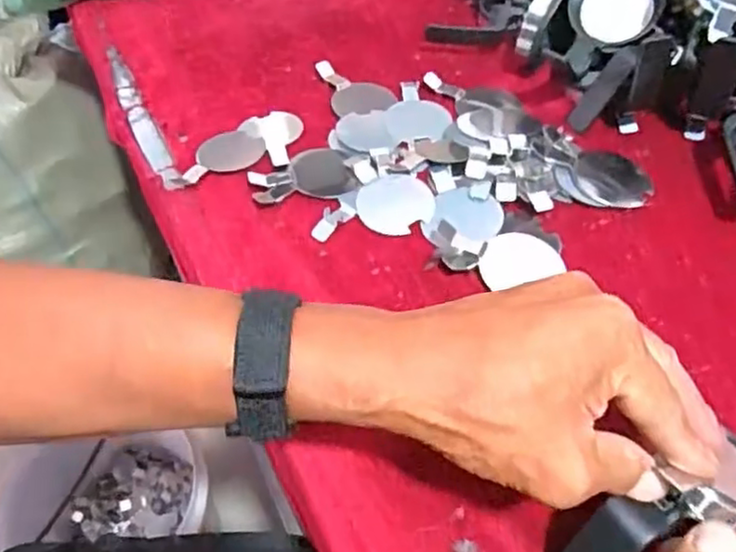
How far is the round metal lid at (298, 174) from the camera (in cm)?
52.4
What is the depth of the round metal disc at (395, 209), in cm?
49.7
